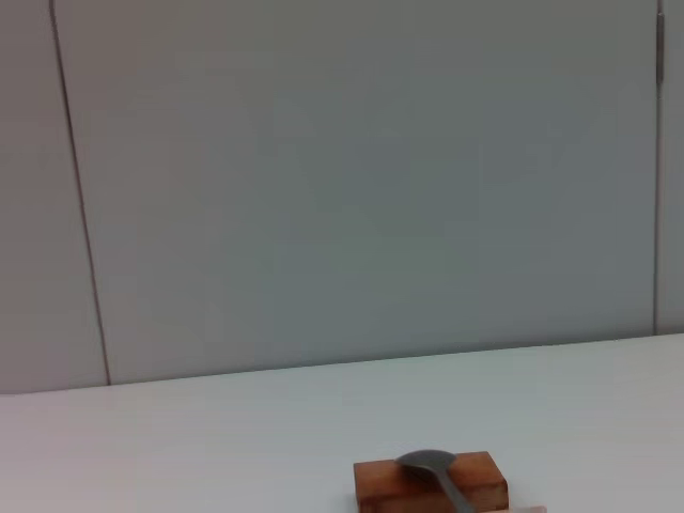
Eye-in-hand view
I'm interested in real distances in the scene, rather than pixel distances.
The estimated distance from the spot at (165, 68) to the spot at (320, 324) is twenty centimetres.
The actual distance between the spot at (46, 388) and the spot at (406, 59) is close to thirty-three centimetres.
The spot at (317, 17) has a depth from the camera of forty-two centimetres.
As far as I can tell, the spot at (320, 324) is forty-six centimetres from the camera.
